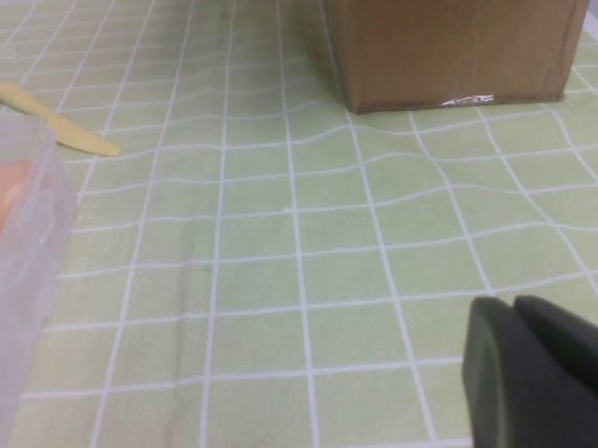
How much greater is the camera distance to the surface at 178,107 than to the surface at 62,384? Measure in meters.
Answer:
Roughly 0.193 metres
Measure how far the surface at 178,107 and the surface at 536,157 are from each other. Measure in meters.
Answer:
Roughly 0.275 metres
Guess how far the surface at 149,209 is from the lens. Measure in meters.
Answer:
Roughly 0.368 metres
